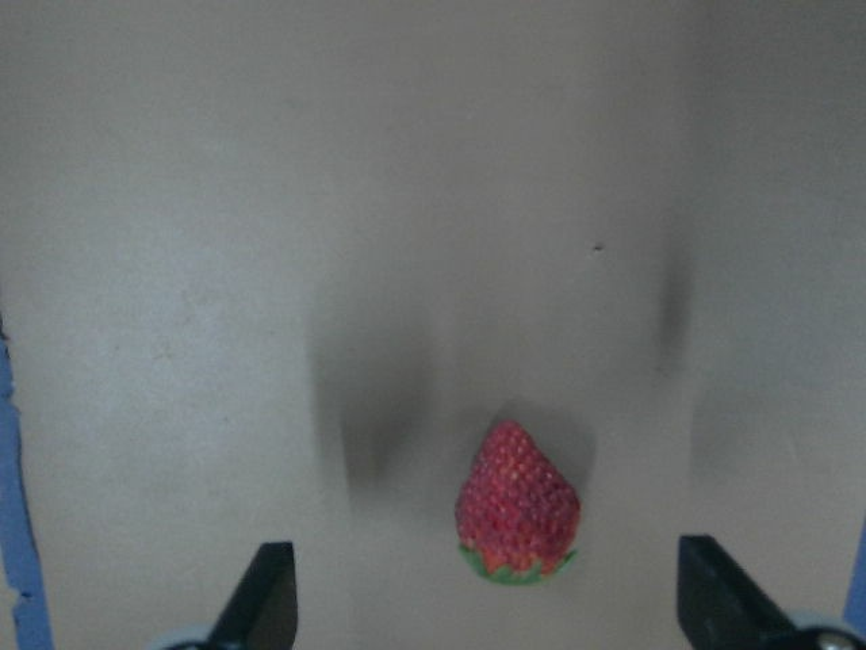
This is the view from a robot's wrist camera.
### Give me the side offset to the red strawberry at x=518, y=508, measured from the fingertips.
0.8 centimetres to the right

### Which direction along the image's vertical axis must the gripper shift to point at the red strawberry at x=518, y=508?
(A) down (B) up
B

